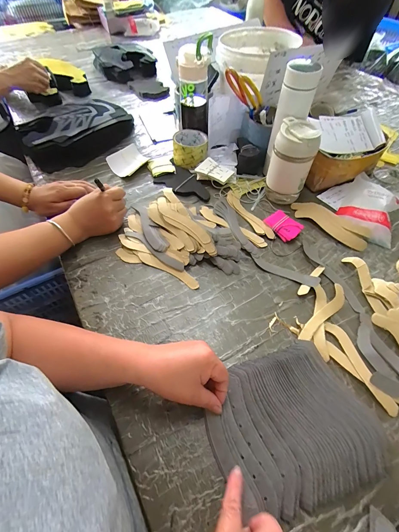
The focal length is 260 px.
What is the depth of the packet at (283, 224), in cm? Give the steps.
Edges: (271, 213), (296, 237)
Real size ≈ 7.1 cm
Apparent size = √((296 - 271)² + (237 - 213)²) = 35 px
Depth = focal length · real size / apparent size = 260 · 7.1 / 35 = 52.7 cm
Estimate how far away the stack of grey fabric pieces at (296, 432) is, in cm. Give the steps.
Edges: (243, 362), (314, 511)
Real size ≈ 20.8 cm
Apparent size = √((314 - 243)² + (511 - 362)²) = 165 px
Depth = focal length · real size / apparent size = 260 · 20.8 / 165 = 32.8 cm
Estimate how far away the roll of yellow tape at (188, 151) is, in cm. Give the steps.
Edges: (190, 129), (190, 169)
Real size ≈ 10.4 cm
Apparent size = 169 - 129 = 40 px
Depth = focal length · real size / apparent size = 260 · 10.4 / 40 = 67.6 cm
